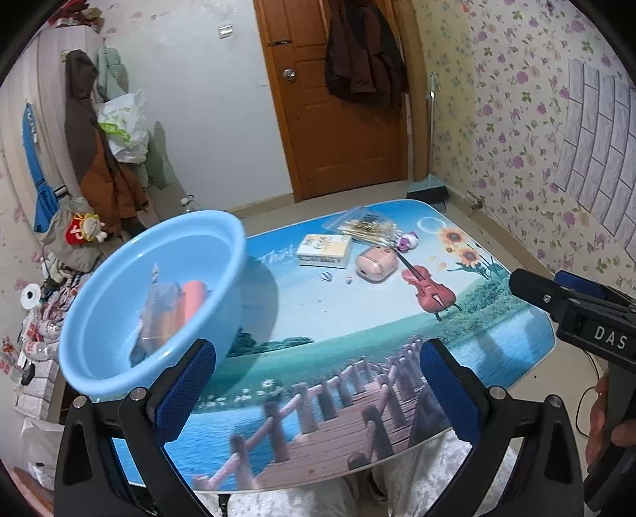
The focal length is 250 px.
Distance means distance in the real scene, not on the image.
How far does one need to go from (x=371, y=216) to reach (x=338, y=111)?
137.4cm

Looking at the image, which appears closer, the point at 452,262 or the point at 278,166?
the point at 452,262

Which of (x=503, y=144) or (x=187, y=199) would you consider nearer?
(x=503, y=144)

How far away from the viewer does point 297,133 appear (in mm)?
1383

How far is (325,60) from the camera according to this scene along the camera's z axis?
3.570 feet

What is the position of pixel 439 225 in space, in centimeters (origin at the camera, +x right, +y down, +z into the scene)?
(19.4, -7.1, 35.0)

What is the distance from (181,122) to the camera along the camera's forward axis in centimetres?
113.0

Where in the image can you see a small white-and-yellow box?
(324, 249)

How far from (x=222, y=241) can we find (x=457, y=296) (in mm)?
275

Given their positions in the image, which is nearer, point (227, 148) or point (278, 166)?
point (227, 148)

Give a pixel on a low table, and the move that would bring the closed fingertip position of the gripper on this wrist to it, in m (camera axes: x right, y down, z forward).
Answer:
[358, 342], offset (0.039, 0.034, 0.093)

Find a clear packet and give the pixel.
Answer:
[159,306]

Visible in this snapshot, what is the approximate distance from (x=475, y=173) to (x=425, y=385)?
141.5 cm

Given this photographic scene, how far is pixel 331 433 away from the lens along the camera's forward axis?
0.527ft

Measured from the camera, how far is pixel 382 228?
31.9cm

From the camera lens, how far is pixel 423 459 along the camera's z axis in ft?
0.445

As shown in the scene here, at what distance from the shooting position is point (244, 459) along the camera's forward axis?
14.8 cm

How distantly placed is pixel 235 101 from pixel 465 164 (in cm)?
142.9

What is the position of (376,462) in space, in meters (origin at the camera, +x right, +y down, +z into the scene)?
(0.044, 0.142, 0.136)

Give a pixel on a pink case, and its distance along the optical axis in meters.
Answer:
(376, 263), 0.266 meters

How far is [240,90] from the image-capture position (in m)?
1.119

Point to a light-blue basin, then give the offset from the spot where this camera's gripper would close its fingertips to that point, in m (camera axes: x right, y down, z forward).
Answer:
[235,255], offset (-0.066, -0.047, 0.060)

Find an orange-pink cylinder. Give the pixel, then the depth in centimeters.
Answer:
[195,296], 26.1 centimeters
